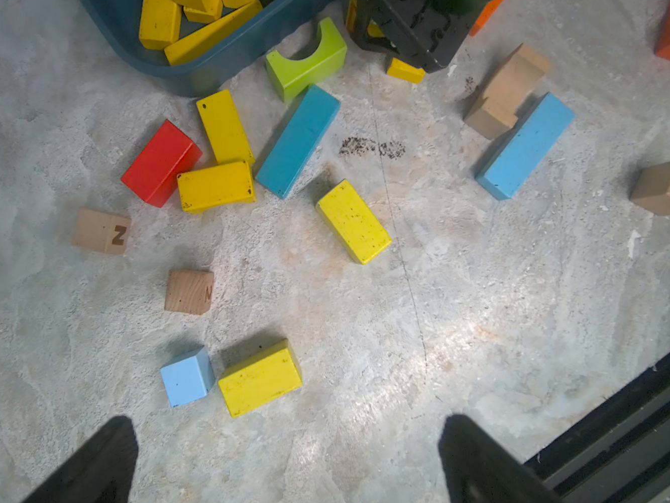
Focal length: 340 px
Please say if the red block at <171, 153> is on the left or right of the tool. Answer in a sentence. That's left.
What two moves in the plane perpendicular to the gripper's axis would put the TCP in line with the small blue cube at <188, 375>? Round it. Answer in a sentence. Shift 0.08 metres left and 0.12 metres down.
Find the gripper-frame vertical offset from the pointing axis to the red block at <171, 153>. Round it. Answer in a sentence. Shift 0.02 metres up.
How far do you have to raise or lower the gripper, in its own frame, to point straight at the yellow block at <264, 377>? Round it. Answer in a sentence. Go 0.12 metres down.
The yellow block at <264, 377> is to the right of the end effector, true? nope
